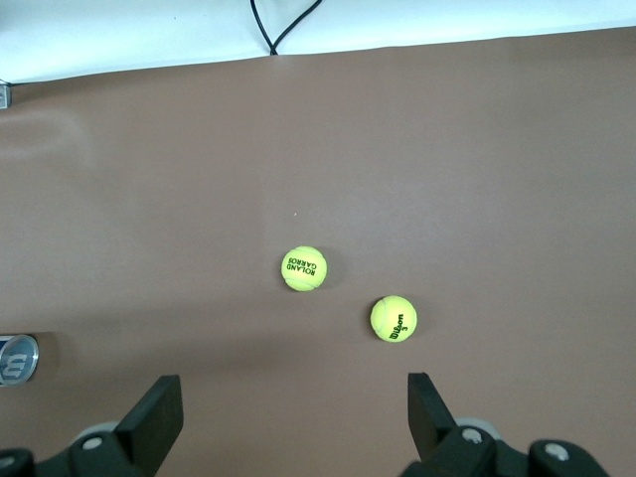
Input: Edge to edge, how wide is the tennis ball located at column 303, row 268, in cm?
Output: About 6.6 cm, judging by the image.
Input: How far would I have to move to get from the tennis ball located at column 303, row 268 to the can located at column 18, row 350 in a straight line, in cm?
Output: approx 46.1 cm
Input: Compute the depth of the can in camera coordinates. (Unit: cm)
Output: 58.8 cm from the camera.
